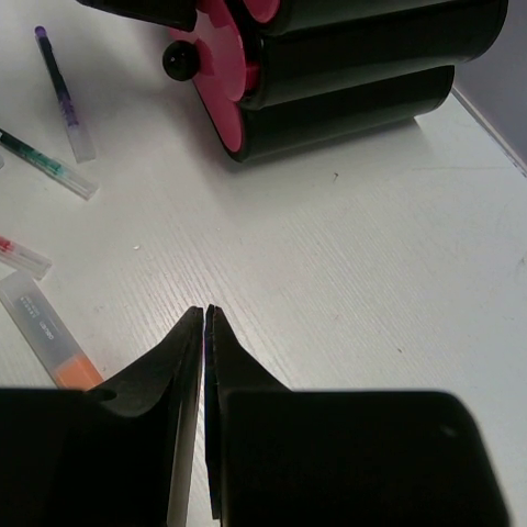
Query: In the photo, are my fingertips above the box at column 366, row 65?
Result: No
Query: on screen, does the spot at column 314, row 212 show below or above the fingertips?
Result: Above
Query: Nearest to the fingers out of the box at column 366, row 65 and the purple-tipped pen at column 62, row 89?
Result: The box
